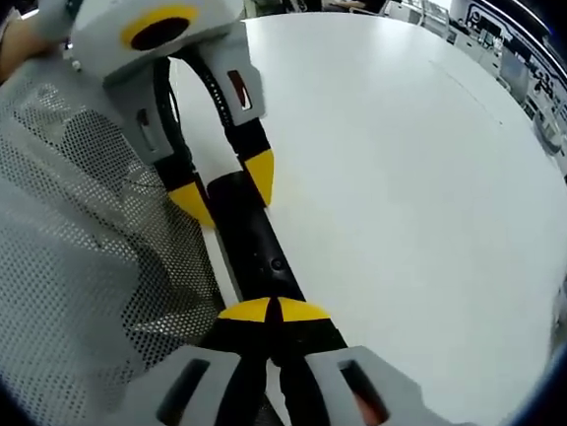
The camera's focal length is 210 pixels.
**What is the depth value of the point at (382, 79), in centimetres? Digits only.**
26

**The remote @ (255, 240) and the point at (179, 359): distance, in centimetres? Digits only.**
10

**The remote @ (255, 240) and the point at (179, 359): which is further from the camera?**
remote @ (255, 240)

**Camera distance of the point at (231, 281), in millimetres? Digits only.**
143

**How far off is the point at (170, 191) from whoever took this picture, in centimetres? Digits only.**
13

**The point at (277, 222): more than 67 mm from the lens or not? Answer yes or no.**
Yes.

